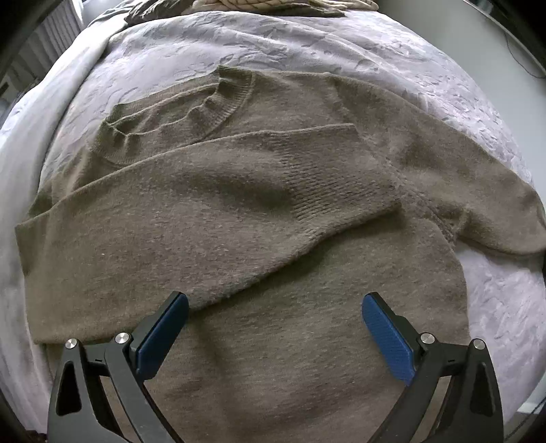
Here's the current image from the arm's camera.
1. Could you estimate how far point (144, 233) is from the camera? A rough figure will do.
134 mm.
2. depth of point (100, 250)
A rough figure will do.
128 mm.
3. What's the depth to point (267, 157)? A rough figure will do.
146 mm.
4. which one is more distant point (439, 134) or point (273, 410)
Point (439, 134).
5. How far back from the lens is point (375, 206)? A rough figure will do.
144 mm.
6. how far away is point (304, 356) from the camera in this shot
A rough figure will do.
113 mm.
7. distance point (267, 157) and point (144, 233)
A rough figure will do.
107 mm.
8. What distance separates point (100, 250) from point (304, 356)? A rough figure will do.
174 mm.
